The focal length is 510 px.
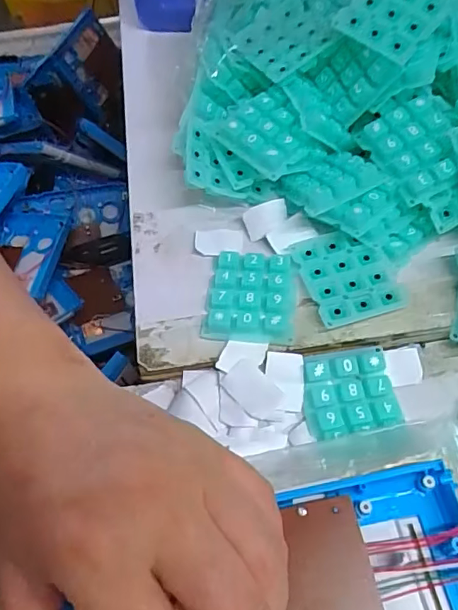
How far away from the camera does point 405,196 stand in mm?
293

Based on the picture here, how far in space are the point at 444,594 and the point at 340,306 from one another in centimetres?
13.9

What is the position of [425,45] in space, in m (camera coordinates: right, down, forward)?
(0.111, -0.147, 0.286)

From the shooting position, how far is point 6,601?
174 mm

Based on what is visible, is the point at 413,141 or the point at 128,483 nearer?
the point at 128,483

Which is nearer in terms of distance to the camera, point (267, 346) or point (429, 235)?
point (267, 346)

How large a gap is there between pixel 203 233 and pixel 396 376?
0.14m

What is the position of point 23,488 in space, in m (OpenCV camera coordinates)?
(-0.068, 0.061, 0.170)

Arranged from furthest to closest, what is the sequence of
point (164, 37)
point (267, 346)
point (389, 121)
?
point (164, 37) → point (389, 121) → point (267, 346)

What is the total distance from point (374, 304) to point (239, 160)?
0.390 feet

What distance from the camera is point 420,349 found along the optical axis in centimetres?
28.5

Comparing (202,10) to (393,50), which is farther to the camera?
(202,10)

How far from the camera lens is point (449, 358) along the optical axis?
282mm

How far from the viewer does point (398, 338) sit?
280mm

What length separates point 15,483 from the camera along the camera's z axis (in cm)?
17.3

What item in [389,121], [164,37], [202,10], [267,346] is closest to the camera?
[267,346]

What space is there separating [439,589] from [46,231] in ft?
1.96

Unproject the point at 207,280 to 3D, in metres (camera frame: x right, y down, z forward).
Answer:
(-0.012, -0.014, 0.300)

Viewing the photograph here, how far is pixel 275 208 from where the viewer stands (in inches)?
12.38

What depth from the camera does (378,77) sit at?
0.966ft

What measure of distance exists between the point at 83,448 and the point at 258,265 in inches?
6.00

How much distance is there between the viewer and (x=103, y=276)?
71.6 centimetres

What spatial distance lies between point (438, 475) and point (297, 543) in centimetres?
6.5
